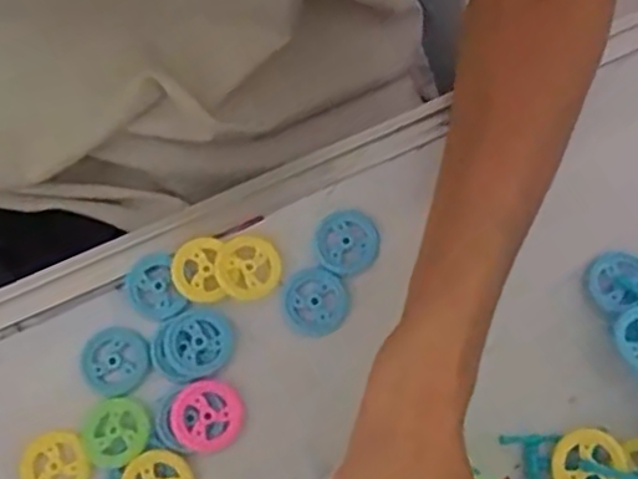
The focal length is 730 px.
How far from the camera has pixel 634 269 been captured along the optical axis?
31.5cm

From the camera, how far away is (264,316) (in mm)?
332

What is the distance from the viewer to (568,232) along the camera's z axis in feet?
1.292

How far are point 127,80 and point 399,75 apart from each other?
197 mm

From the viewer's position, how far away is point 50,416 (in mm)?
330

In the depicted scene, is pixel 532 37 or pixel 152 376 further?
pixel 152 376

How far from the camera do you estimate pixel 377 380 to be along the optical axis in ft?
0.817

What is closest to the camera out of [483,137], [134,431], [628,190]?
[483,137]

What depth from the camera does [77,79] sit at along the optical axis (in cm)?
37.9

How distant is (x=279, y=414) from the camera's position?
1.064ft

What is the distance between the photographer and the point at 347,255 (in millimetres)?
337

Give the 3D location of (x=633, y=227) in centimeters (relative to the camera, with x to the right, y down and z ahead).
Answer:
(16.3, -0.7, 37.0)

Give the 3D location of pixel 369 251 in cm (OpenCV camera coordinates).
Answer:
(2.4, 0.6, 33.5)

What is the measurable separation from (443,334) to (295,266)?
0.336 ft

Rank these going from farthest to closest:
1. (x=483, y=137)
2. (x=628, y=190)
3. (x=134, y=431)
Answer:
(x=628, y=190) → (x=134, y=431) → (x=483, y=137)

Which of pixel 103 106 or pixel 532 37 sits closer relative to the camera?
pixel 532 37

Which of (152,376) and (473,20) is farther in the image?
(152,376)

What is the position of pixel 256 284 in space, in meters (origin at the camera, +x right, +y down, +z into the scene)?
(-0.028, 0.020, 0.334)

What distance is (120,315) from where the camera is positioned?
1.113ft

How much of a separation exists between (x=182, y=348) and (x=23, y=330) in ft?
0.247

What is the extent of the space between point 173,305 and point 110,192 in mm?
107

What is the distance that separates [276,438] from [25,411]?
0.111m

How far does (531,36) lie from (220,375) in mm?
194
